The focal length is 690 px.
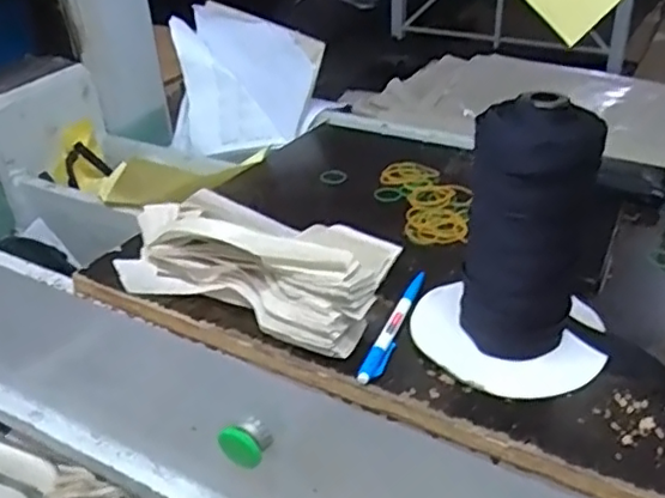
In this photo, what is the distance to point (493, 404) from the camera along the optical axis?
44.9 cm

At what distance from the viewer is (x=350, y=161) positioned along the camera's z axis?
2.536 ft

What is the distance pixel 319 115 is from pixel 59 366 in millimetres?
489

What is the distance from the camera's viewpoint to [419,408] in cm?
44.5

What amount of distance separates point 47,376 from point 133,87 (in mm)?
428

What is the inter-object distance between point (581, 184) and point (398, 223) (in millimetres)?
262

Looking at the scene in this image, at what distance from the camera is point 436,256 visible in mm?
600

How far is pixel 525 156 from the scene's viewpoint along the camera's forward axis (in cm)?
40.6

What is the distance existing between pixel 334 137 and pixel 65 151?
1.145 feet

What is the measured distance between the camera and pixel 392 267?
57.2 cm

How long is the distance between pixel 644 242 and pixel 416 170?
0.795 feet

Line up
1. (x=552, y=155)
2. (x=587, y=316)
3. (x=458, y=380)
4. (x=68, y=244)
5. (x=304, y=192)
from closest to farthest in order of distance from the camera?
(x=552, y=155), (x=458, y=380), (x=587, y=316), (x=304, y=192), (x=68, y=244)

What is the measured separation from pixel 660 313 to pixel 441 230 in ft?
0.645

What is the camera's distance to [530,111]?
1.371ft

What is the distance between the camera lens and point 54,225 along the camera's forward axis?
2.857 feet

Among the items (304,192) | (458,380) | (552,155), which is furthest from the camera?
(304,192)

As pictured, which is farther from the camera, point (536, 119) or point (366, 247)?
point (366, 247)

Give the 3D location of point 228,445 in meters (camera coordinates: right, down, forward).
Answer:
(-0.083, 0.157, 0.554)

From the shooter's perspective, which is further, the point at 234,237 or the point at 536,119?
the point at 234,237

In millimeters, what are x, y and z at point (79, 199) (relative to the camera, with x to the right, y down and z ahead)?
(-300, -59, 823)

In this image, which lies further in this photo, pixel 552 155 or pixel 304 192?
pixel 304 192

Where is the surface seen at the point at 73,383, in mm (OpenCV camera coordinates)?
(-354, 184, 950)

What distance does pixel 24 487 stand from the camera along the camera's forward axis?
749 mm
